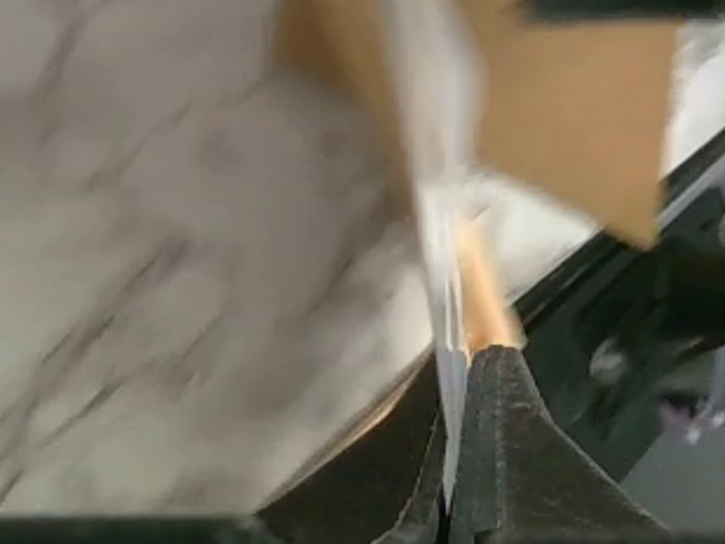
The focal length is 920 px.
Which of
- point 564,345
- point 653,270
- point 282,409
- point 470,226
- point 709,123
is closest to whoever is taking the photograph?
point 282,409

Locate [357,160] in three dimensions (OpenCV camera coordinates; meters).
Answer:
(-0.001, -0.050, 0.418)

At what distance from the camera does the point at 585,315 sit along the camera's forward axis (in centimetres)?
52.9

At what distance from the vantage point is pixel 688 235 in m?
0.598

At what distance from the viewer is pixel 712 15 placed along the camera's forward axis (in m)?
0.302

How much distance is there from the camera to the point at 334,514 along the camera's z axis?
0.082 meters

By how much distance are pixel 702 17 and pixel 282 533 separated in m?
0.283

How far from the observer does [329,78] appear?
40.6 centimetres

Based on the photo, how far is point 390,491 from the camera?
0.087m

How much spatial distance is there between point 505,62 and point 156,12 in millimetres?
195

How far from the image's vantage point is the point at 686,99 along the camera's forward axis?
0.607m

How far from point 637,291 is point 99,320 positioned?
0.340 meters

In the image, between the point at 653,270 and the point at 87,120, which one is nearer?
the point at 87,120

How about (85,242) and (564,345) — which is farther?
(564,345)

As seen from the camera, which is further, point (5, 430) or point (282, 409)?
point (282, 409)

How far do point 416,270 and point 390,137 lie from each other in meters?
0.065

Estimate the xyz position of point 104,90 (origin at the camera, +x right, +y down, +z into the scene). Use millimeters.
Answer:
(-89, -64, 341)

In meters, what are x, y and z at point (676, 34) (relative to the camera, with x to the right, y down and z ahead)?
(0.212, -0.162, 0.594)

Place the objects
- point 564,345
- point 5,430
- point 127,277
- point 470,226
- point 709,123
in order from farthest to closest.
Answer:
point 709,123 → point 564,345 → point 470,226 → point 127,277 → point 5,430

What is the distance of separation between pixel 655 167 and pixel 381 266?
24.0 centimetres

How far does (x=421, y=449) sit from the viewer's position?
0.098 m

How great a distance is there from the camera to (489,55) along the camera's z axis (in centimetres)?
46.7

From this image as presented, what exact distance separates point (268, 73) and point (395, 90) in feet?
0.209
